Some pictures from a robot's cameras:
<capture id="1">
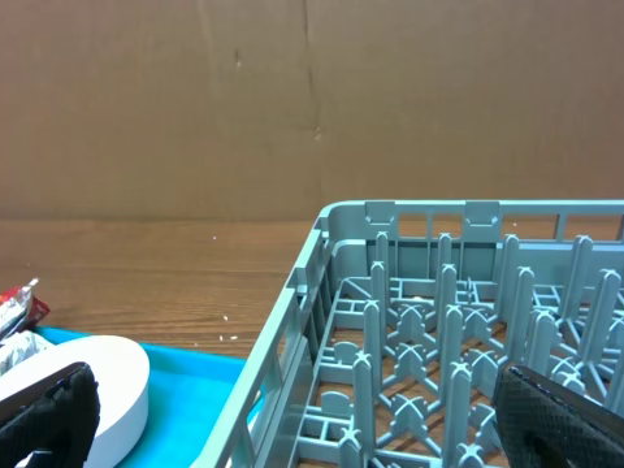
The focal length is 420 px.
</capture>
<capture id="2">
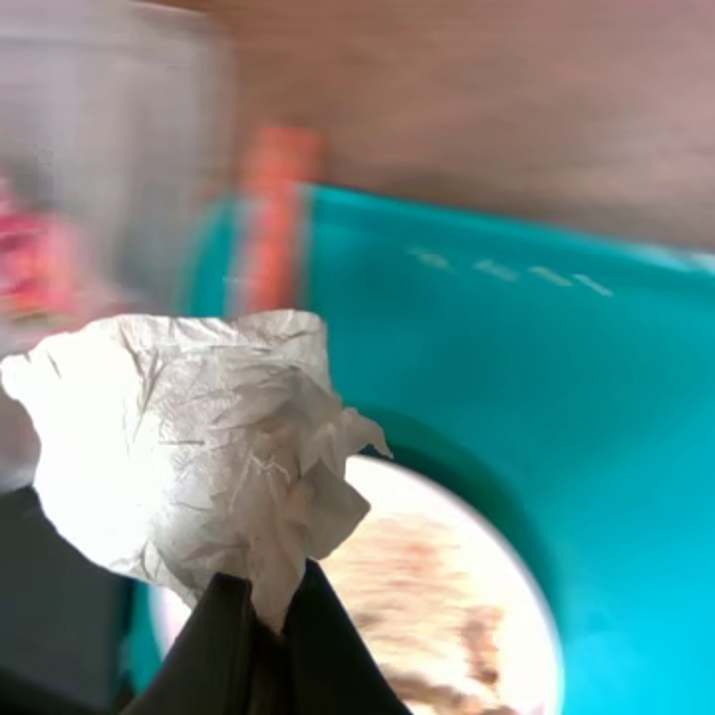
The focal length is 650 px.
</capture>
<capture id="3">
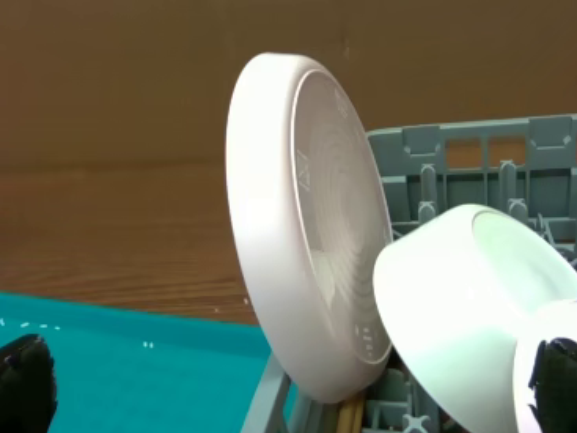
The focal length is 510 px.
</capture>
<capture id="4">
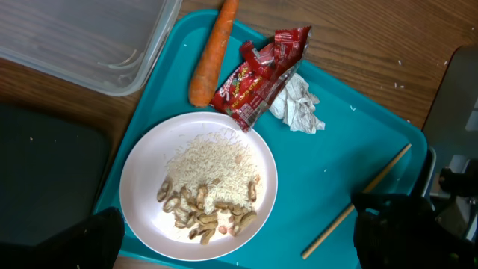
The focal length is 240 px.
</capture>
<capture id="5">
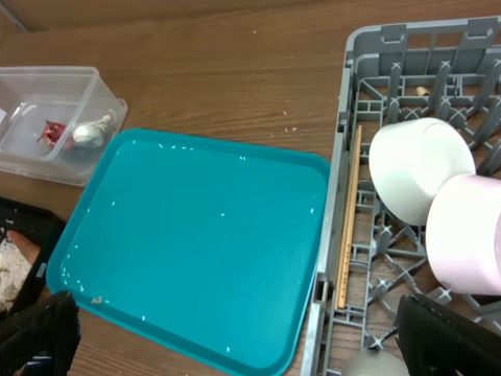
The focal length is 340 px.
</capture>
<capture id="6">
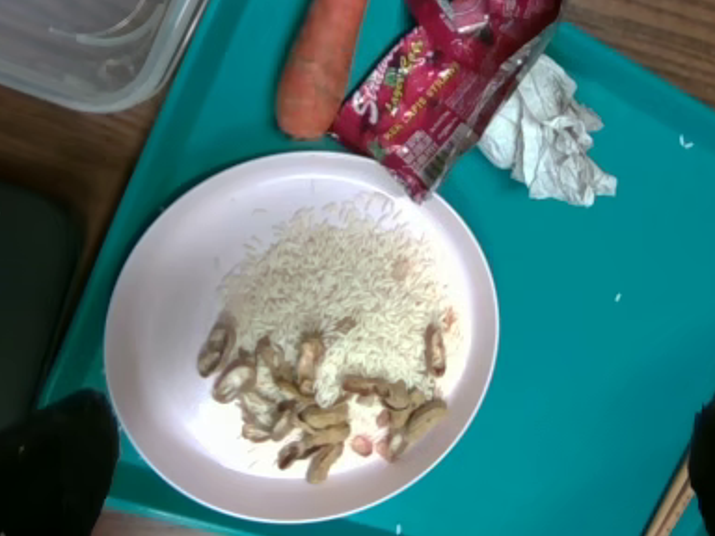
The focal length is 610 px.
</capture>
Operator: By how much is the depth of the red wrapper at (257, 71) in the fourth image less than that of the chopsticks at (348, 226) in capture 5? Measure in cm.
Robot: 13.9 cm
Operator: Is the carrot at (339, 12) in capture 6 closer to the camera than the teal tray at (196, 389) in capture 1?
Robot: yes
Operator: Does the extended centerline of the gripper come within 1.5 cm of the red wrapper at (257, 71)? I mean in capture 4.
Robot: no
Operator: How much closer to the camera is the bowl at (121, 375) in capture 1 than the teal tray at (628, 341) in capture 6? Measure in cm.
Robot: 5.4 cm
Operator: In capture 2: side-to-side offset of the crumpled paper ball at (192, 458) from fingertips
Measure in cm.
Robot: left: 1.0 cm
